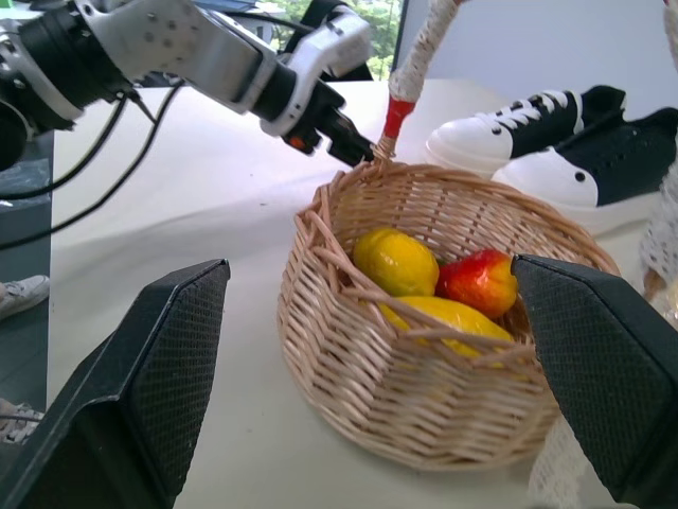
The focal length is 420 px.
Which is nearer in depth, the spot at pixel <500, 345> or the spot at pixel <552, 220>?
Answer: The spot at pixel <500, 345>.
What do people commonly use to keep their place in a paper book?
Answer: A bookmark
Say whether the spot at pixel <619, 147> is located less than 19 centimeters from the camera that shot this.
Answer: No.
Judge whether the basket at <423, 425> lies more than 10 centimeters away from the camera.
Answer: Yes.
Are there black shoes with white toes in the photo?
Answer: Yes, a pair of black shoes with white toes is at the upper right.
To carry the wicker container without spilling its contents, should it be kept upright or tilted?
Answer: Upright
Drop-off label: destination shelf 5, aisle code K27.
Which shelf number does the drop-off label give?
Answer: Shelf 5
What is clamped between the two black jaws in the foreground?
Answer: Nothing appears to be clamped, as the jaws are wide open.
